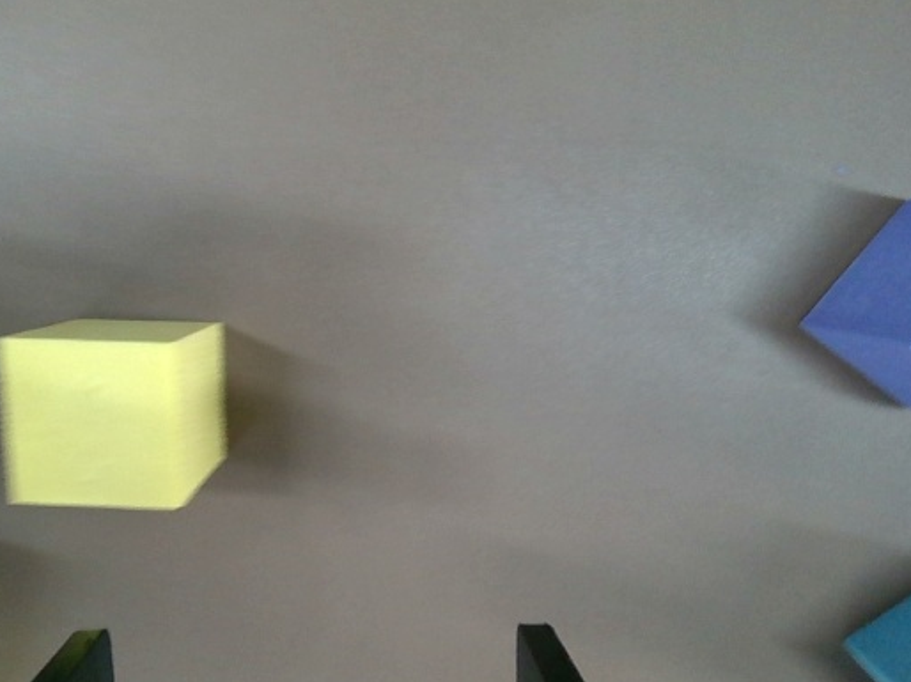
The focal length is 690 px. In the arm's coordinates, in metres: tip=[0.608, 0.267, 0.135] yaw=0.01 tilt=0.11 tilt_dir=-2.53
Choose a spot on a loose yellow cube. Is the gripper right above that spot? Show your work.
Loose yellow cube: pixel (110, 415)
Spot straight below the gripper: (362, 470)
Error right in the picture ~ -0.083 m
Error up in the picture ~ 0.038 m
Picture right, in the arm's axes = (cos(yaw), sin(yaw)) = (cos(0.01), sin(0.01)) = (1.000, 0.010)
Picture up, in the arm's axes = (-sin(yaw), cos(yaw)) = (-0.010, 1.000)
Move = error right * picture right + error up * picture up = -0.083 * (1.000, 0.010) + 0.038 * (-0.010, 1.000) = (-0.083, 0.037) m
Target = tip + move = (0.608, 0.267) + (-0.083, 0.037) = (0.525, 0.304) m
Distance to move = sqrt((-0.083)**2 + 0.037**2) = 0.091 m
Lined up (within 0.02 m)? 0.091 >= 0.02, so no
